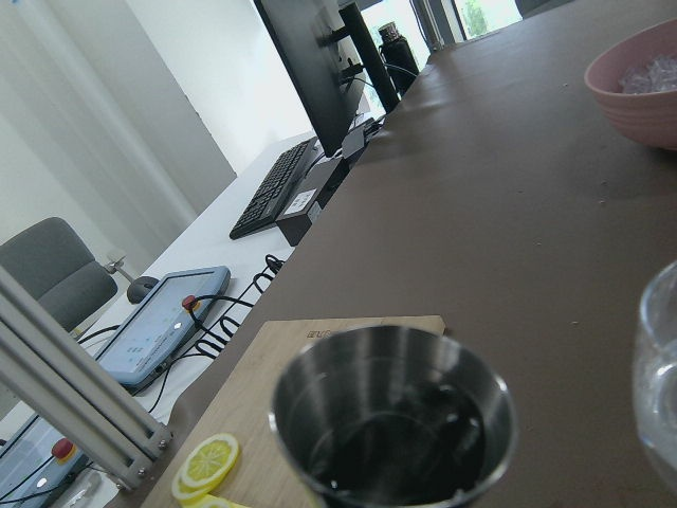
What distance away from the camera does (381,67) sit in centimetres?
108.1

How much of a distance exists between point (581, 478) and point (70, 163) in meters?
2.633

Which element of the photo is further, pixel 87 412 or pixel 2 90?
pixel 2 90

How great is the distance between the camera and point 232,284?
1013 mm

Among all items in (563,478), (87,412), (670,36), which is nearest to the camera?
(563,478)

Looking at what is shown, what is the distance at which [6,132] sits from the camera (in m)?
2.195

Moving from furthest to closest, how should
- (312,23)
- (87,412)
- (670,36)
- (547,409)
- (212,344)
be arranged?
(312,23), (212,344), (670,36), (87,412), (547,409)

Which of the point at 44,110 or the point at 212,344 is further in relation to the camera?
the point at 44,110

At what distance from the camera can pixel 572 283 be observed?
0.458m

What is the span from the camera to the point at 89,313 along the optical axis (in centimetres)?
209.0

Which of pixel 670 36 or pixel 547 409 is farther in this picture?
pixel 670 36

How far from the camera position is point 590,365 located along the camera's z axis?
1.255ft

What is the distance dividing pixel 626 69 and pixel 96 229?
249.9 centimetres

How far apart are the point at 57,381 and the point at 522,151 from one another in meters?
0.627

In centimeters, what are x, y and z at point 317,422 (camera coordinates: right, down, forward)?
(-1.0, 8.2, 24.3)

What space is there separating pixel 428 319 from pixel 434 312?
0.031 metres

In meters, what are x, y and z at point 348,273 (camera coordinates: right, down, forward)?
(0.013, 0.022, 0.652)

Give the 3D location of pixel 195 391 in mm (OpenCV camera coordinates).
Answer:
(-174, 162, 594)

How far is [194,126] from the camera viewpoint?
2.275 m

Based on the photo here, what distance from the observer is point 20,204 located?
7.336ft

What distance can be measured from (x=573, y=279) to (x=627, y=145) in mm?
236

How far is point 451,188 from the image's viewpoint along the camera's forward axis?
27.69 inches

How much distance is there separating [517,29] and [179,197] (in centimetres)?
183.9
